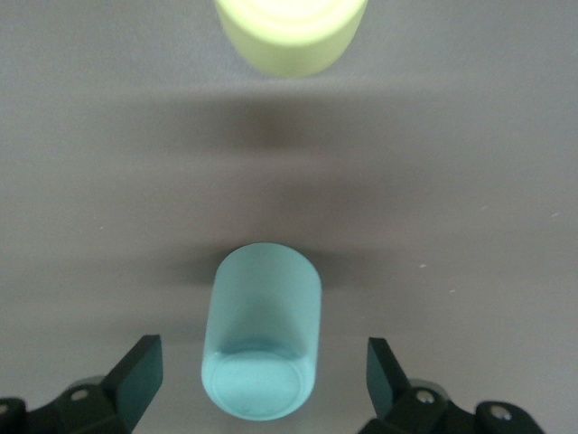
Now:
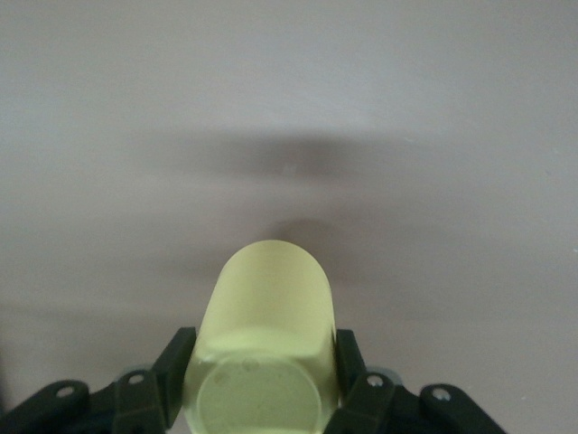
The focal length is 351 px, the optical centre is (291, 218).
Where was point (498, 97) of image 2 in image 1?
out of view
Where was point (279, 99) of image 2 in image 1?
out of view
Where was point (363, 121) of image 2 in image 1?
out of view
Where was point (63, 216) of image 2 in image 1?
out of view
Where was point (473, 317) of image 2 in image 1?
[485, 101]
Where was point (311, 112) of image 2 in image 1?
out of view
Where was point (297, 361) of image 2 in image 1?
moved
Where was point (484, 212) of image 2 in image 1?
out of view
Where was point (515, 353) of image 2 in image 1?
[542, 151]
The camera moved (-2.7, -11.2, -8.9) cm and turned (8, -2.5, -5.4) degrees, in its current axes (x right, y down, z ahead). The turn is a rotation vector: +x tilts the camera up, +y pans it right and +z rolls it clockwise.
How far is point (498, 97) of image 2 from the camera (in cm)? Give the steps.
Same point in image 1: out of view, so can't triangulate
Depth ≈ 25.3 cm
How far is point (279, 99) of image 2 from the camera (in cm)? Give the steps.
Same point in image 1: out of view, so can't triangulate
Depth ≈ 26.2 cm
